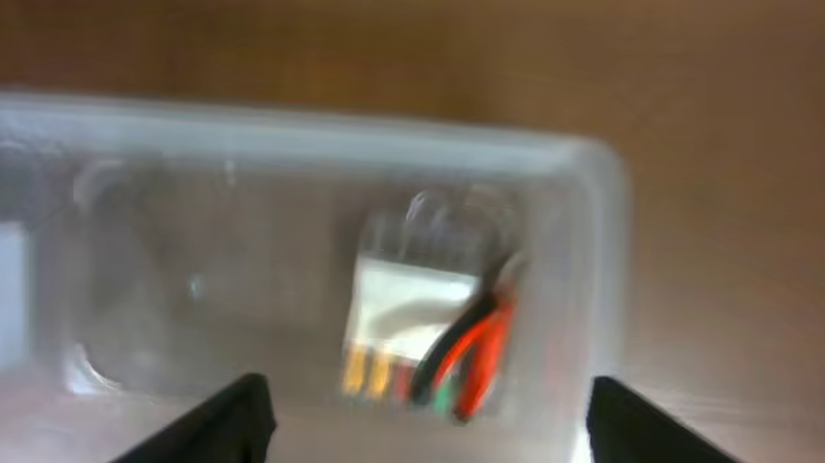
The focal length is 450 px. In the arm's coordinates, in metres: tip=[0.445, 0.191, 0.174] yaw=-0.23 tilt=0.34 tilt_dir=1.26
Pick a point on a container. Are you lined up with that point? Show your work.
Container: at (176, 212)
Where the gripper would land: (417, 271)
Error right in the image ≈ -0.149 m
Error up in the image ≈ 0.029 m
Image right, in the arm's axes = (cos(yaw), sin(yaw)) = (cos(-0.23), sin(-0.23)) = (0.974, -0.228)
Image up, in the arm's axes = (-sin(yaw), cos(yaw)) = (0.228, 0.974)
Move = error right × image right + error up × image up = -0.149 × (0.974, -0.228) + 0.029 × (0.228, 0.974) = (-0.139, 0.062) m
Goal = tip + move = (0.445, 0.191) + (-0.139, 0.062) = (0.306, 0.253) m
Length of the move = √((-0.139)² + 0.062²) = 0.152 m
Lined up (within 0.02 m)? 0.152 ≥ 0.02, so no
